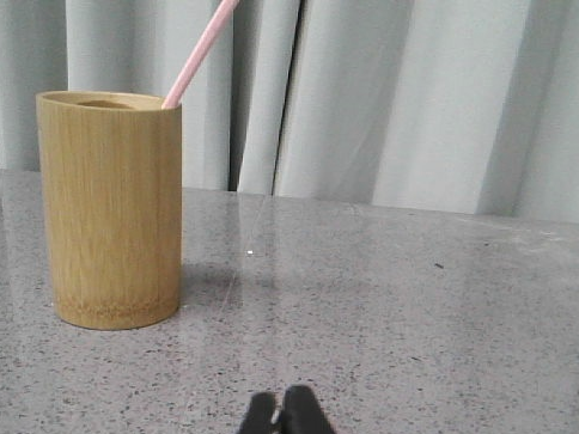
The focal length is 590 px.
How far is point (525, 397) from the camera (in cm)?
31.8
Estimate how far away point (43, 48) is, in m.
0.67
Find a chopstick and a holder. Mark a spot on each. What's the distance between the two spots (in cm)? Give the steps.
Chopstick: pixel (201, 54), depth ≈ 32.5 cm
Holder: pixel (111, 209), depth ≈ 31.9 cm
Gap in the image plane ≈ 9.8 cm
Depth gap = 32.5 − 31.9 = 0.6 cm
Total distance = √(gap in the image plane² + depth gap²) = √(9.8² + 0.6²) = 9.8 cm
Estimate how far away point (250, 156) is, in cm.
67.7
